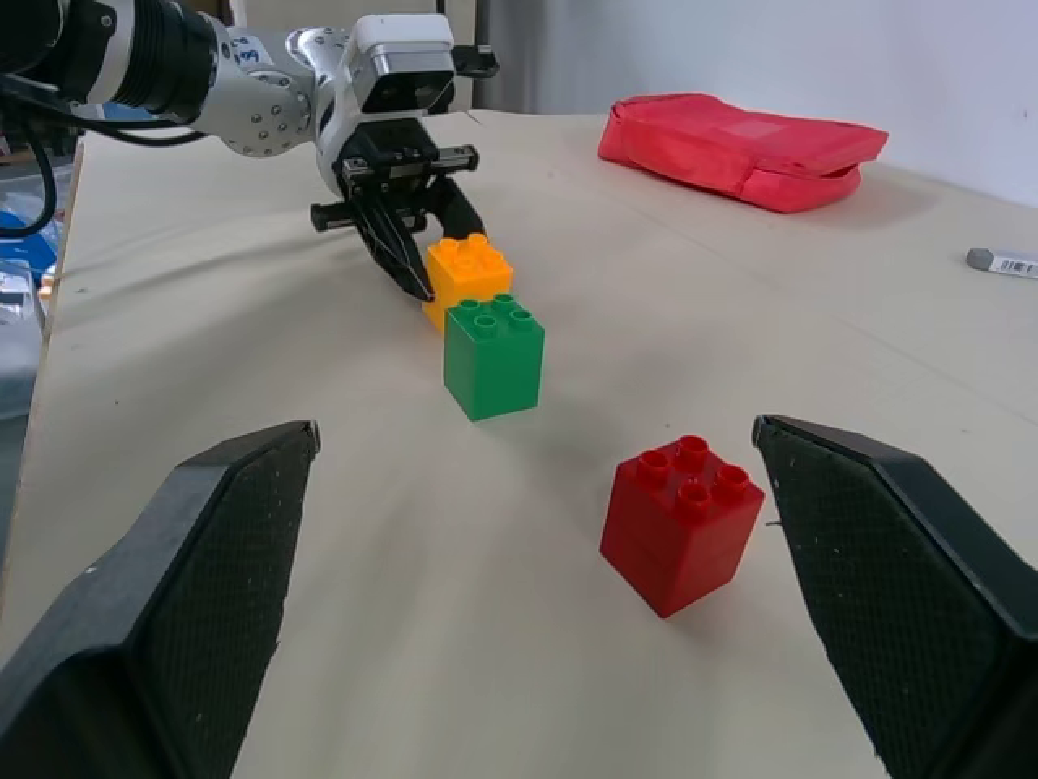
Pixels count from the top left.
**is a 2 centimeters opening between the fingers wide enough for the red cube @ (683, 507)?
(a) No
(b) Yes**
(a) No

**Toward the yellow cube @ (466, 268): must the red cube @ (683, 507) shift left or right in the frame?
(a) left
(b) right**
(a) left

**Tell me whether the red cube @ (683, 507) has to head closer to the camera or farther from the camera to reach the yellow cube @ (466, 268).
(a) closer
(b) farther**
(b) farther

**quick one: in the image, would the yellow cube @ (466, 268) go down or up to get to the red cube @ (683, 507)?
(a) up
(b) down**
(b) down

